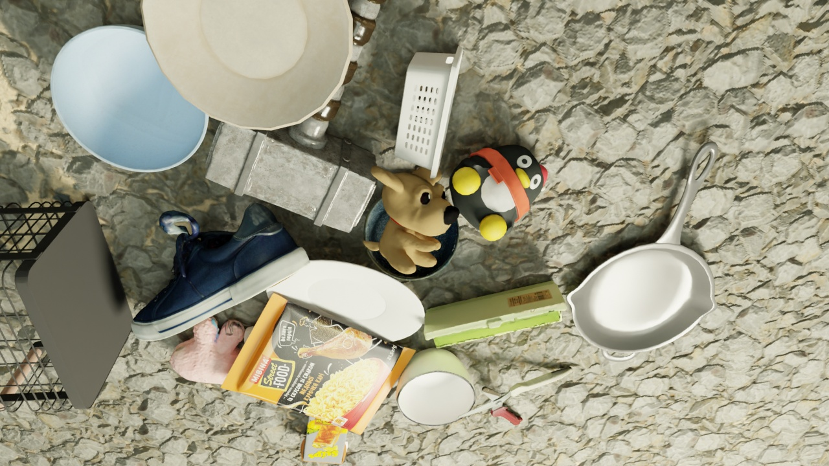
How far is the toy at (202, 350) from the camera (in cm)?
83.6
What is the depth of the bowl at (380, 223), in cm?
72.7
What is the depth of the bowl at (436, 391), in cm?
87.7
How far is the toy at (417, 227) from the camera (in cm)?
65.8
